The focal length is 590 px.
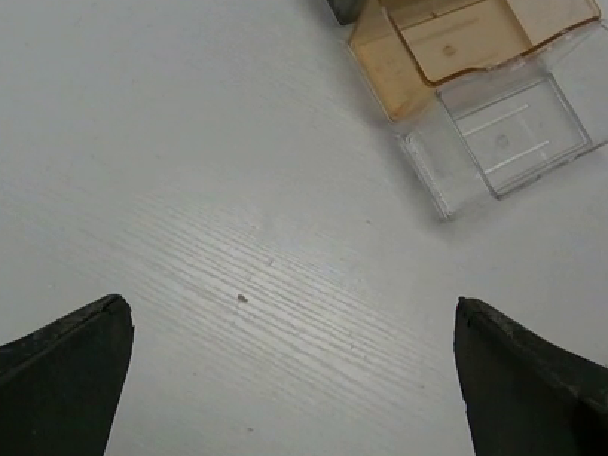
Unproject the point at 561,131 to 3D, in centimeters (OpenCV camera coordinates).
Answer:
(20.3, -7.6, 45.8)

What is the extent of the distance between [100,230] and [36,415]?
0.271m

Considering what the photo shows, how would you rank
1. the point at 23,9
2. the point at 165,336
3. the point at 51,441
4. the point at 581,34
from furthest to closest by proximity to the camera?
the point at 581,34 → the point at 23,9 → the point at 165,336 → the point at 51,441

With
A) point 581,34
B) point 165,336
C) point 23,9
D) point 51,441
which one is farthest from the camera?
point 581,34

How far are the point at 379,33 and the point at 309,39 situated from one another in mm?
64

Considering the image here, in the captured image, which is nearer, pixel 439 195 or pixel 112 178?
pixel 112 178

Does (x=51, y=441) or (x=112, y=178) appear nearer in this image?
(x=51, y=441)

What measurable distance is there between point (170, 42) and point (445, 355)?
282 mm

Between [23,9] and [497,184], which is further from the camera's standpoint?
[497,184]

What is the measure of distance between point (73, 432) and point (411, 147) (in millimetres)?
345

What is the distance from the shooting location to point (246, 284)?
0.369m

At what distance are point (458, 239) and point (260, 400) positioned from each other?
6.96 inches

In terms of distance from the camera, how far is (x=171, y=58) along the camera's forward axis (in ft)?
1.304

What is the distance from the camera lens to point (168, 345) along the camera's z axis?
1.143 ft

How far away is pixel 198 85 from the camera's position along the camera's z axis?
1.301 ft

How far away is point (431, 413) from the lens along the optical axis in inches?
14.73

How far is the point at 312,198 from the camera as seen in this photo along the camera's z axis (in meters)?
0.394

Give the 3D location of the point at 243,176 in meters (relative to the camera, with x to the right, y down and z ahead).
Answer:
(-0.040, -0.034, 0.387)

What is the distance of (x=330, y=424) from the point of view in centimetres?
35.8

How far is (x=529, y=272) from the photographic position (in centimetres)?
41.9

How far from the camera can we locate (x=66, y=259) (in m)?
0.348

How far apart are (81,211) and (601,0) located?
1.519 feet

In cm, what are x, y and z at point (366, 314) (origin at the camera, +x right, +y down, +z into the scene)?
(4.1, 5.7, 38.2)
